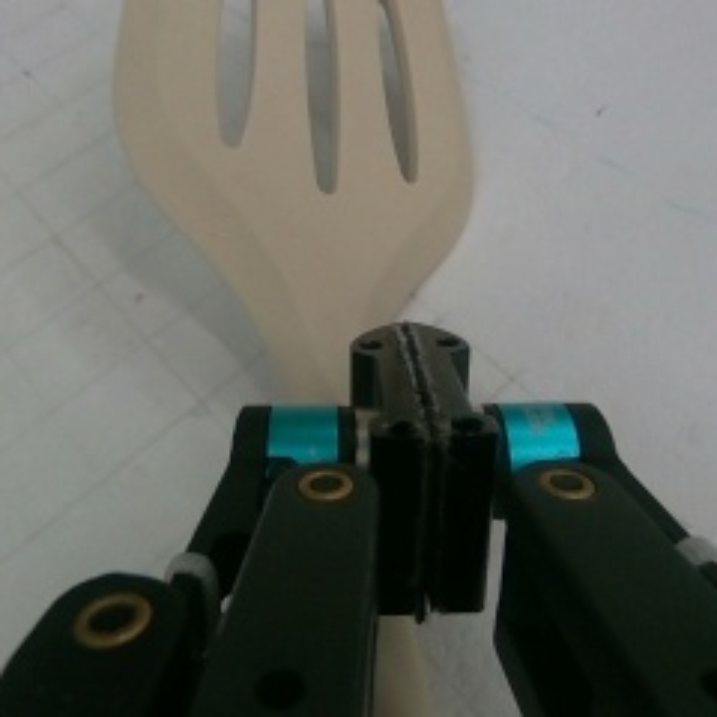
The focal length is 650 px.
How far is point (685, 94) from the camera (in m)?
0.161
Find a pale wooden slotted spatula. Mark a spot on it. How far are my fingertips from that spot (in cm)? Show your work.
Where the fingertips would meet: pixel (388, 395), depth ~ 11.2 cm
Pale wooden slotted spatula: pixel (327, 255), depth ~ 10.9 cm
Forward = object depth - fingertip depth = 10.9 - 11.2 = -0.3 cm
Right of the fingertips ~ -1.1 cm
Down from the fingertips ~ -2.4 cm
Total distance = sqrt(forward**2 + right**2 + down**2) = sqrt((-0.3)**2 + (-1.1)**2 + (-2.4)**2) = 2.7 cm
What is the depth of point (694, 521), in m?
0.113
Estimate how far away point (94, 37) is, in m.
0.187
